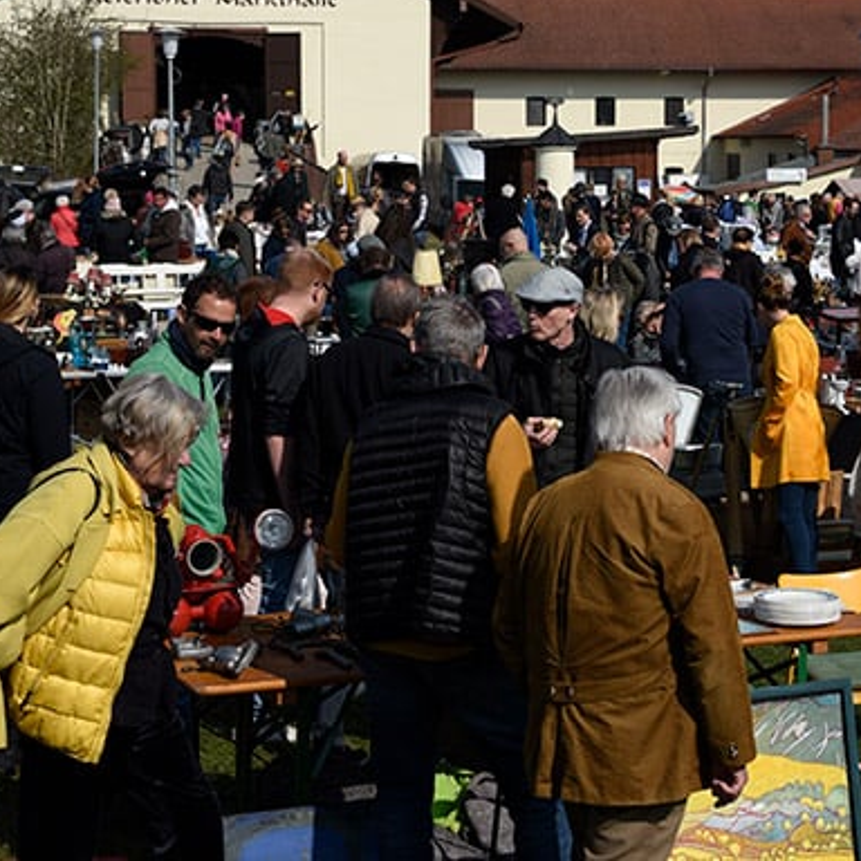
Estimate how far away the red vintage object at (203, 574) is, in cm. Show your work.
Endpoints: (197, 525), (197, 632)
Real size ~ 32.9 cm
Apparent size = 632 - 525 = 107 px
Focal length ~ 2040 px
Distance from the camera = focal length * real size / apparent size = 2040 * 32.9 / 107 = 627.3 cm
